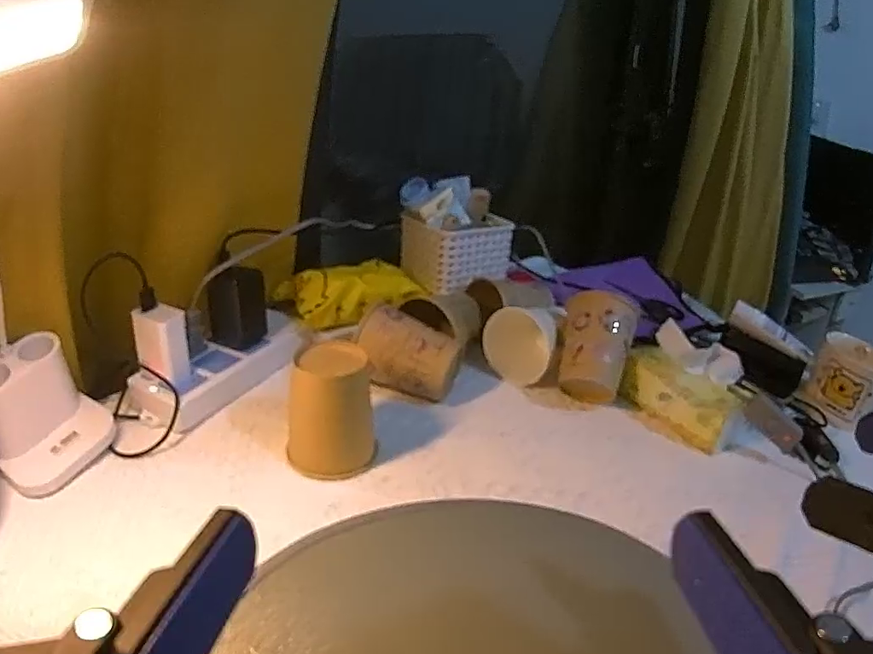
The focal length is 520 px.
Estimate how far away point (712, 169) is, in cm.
101.0
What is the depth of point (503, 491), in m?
0.364
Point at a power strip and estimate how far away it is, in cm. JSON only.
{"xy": [223, 373], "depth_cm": 41.0}
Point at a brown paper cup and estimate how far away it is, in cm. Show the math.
Pixel: (332, 442)
Edge pixels: (331, 341), (331, 478)
Size in pixels = 478 − 341 = 137 px
True size ≈ 9.7 cm
Depth = focal length × true size ÷ size in pixels = 520 × 9.7 ÷ 137 = 36.8 cm
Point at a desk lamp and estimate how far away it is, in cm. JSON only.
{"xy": [47, 431], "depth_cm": 31.0}
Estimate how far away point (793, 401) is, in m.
0.514
